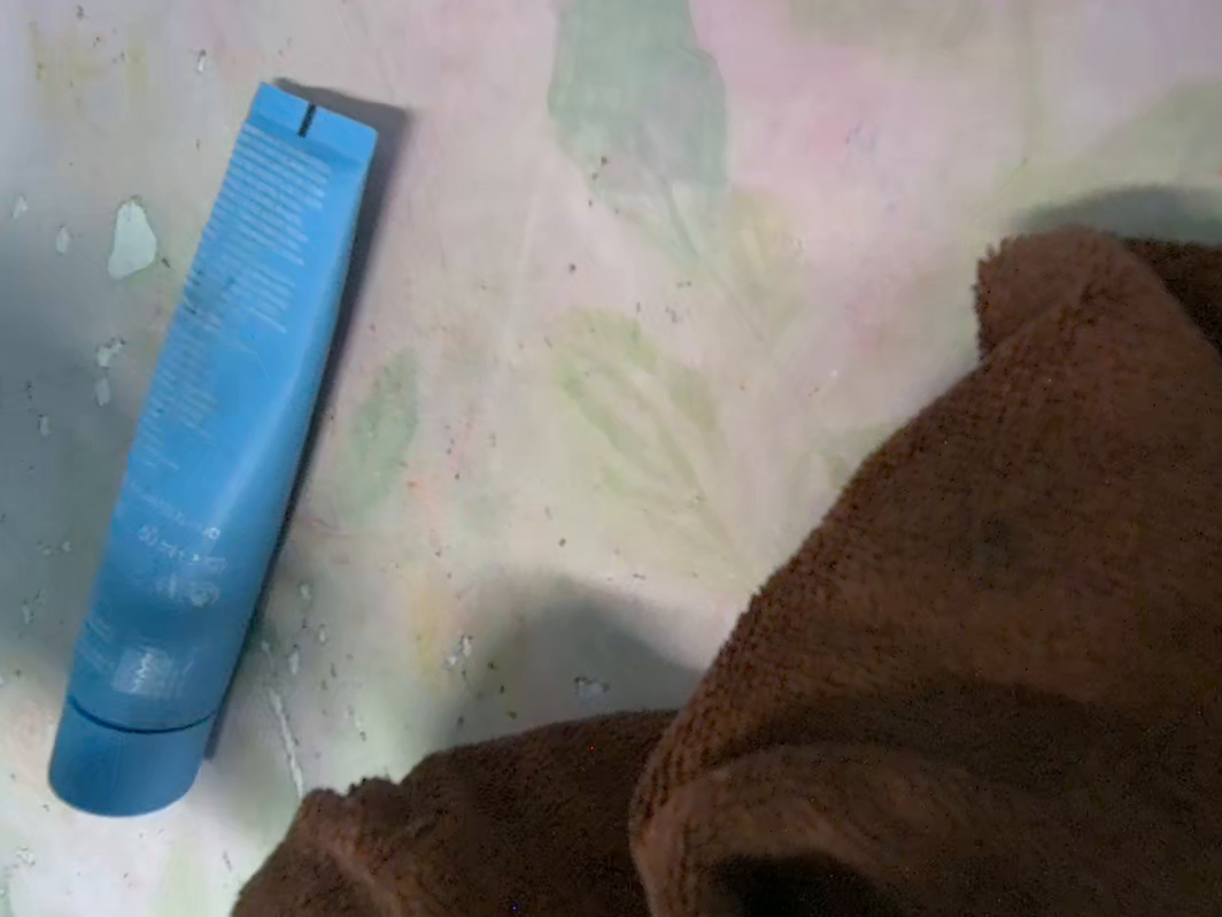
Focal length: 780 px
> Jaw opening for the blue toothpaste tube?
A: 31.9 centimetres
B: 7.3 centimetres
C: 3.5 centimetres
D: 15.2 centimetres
C: 3.5 centimetres
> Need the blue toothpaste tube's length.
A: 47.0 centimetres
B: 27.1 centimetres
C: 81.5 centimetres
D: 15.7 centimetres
D: 15.7 centimetres
